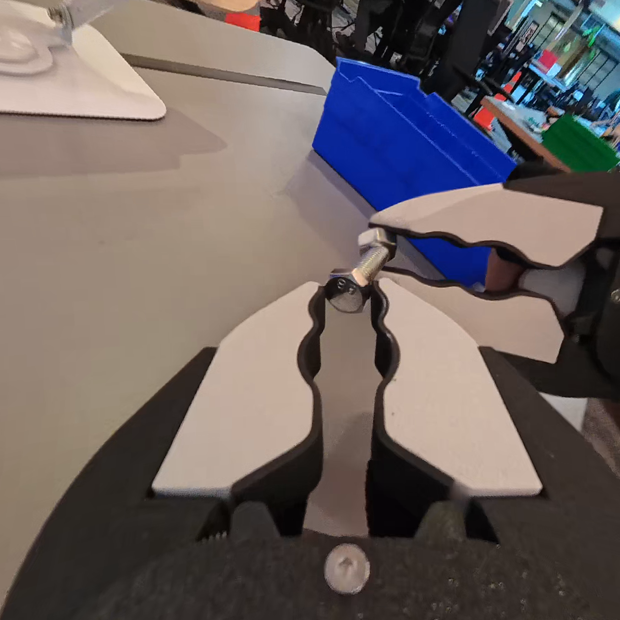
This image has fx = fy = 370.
Distance of the bolt at pixel 359,281 relative to the blue bin at pixel 393,139 in cm?
Answer: 31.2 cm
Answer this for the image: the blue bin at pixel 393,139 closer to the camera than the stand at pixel 31,81? Reply YES or NO.
Answer: NO
Judging by depth only, is the grey table at pixel 55,253 nearer to the viewer than the bolt at pixel 359,281? Reply YES or NO.
Answer: NO
